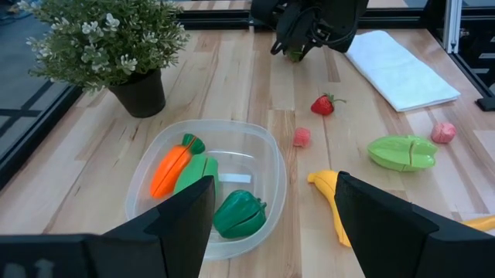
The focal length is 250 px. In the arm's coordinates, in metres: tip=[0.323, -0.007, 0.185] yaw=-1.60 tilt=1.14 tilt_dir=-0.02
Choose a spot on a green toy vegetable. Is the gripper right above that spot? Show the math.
Green toy vegetable: at (240, 218)
Spot straight below the gripper: below the picture
Offset right in the picture ≈ -0.024 m
Offset up in the picture ≈ 0.060 m
Picture right, in the arm's axes = (cos(yaw), sin(yaw)) = (cos(-1.60), sin(-1.60)) = (-0.029, -1.000)
Picture up, in the arm's axes = (-sin(yaw), cos(yaw)) = (1.000, -0.029)
Move = offset right × picture right + offset up × picture up = -0.024 × (-0.029, -1.000) + 0.060 × (1.000, -0.029) = (0.061, 0.022) m
Target = tip + move = (0.323, -0.007) + (0.061, 0.022) = (0.384, 0.015) m
Distance to move = √(0.061² + 0.022²) = 0.065 m
Lined up (within 0.02 m)? 0.065 ≥ 0.02, so no
